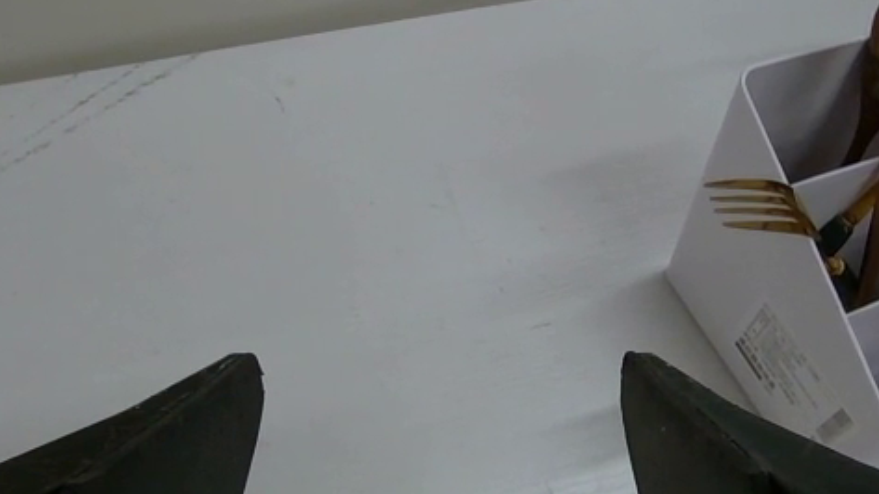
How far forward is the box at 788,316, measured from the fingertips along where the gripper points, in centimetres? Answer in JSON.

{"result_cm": 10.2}

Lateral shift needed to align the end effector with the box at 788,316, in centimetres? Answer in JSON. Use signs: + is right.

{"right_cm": 14.4}

